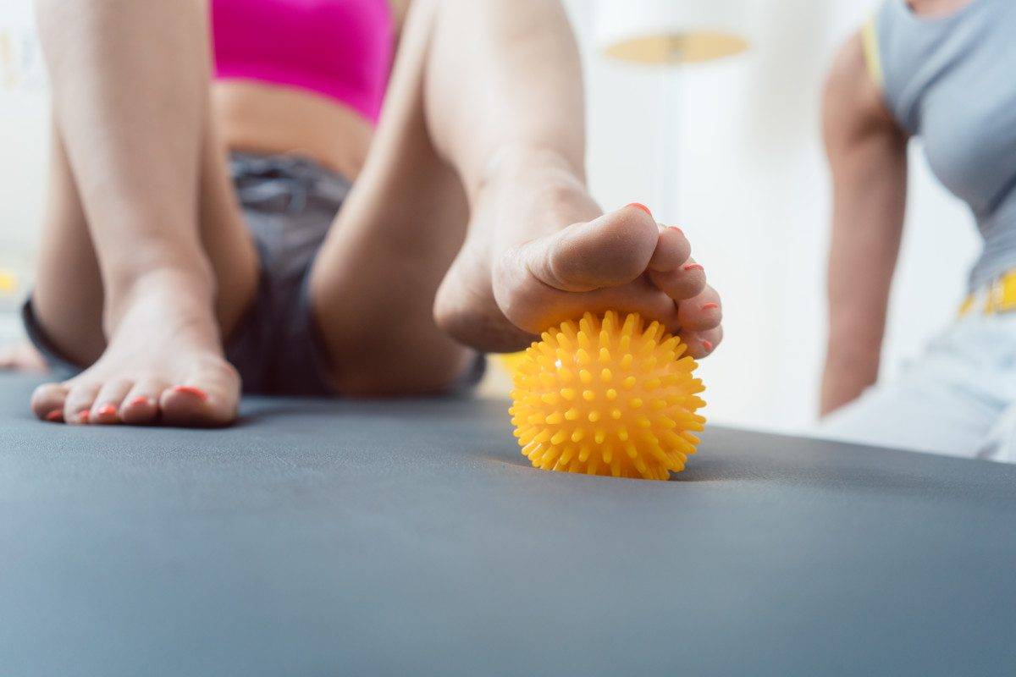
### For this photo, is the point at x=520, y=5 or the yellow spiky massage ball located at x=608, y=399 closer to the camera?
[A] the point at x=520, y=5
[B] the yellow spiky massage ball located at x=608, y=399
[B] the yellow spiky massage ball located at x=608, y=399

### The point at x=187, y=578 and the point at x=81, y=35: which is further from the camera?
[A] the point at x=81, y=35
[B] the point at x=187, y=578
[A] the point at x=81, y=35

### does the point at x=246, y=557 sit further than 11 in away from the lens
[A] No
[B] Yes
[B] Yes

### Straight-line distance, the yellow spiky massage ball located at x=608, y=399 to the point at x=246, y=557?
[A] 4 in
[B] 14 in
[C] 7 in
[C] 7 in

